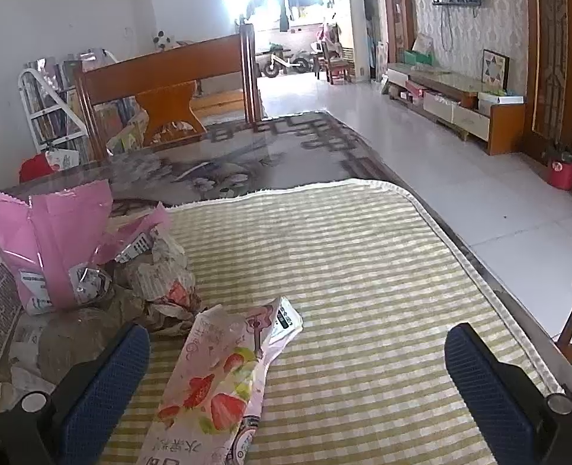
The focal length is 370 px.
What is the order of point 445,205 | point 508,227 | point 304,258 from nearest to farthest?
point 304,258, point 508,227, point 445,205

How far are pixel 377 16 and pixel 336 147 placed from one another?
461.8 centimetres

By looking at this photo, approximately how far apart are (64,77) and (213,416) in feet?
4.66

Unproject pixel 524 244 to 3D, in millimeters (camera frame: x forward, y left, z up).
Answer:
(1412, -1093, -62)

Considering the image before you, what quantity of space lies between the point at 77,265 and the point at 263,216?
226 mm

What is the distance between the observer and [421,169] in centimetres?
218.9

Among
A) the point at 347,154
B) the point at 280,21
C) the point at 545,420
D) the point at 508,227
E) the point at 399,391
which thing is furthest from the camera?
the point at 280,21

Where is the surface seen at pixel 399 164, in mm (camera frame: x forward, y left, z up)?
(2268, -742, 443)

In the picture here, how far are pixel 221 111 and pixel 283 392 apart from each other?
200.7cm

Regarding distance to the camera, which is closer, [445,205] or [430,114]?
[445,205]

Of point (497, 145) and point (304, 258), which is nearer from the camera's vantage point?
point (304, 258)

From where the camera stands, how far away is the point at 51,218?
0.18 meters

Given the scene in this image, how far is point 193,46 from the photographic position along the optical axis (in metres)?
0.69

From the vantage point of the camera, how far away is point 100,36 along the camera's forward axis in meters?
1.71

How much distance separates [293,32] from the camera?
187.42 inches

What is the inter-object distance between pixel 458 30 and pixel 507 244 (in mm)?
2368

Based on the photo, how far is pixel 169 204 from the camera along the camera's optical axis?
18.10 inches

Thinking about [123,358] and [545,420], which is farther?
[123,358]

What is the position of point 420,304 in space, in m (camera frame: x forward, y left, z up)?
(0.253, -0.099, -0.053)

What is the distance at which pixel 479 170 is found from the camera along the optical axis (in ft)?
6.77

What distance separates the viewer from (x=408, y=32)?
11.492 ft

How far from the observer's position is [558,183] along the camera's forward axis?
174.3cm

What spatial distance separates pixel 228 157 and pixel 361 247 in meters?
0.33
